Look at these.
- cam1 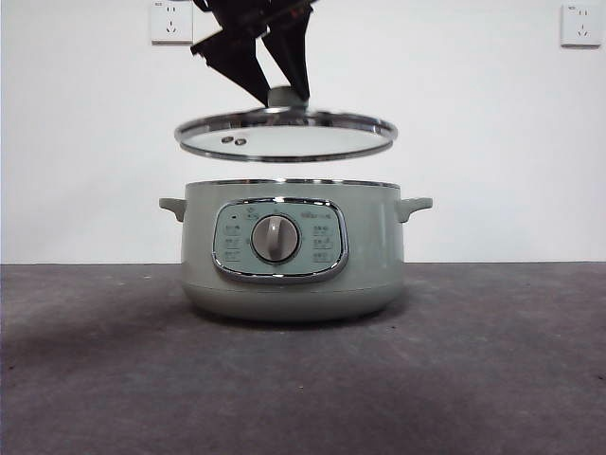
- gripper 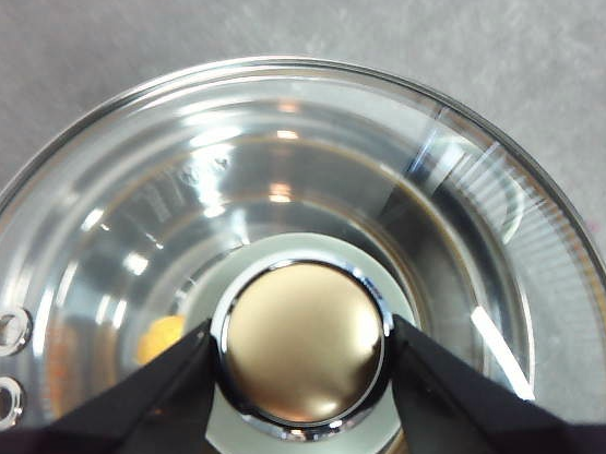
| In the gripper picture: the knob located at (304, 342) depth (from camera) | 11.1 centimeters |
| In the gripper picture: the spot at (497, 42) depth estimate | 45.2 centimeters |
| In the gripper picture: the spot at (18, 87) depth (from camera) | 40.7 centimeters |
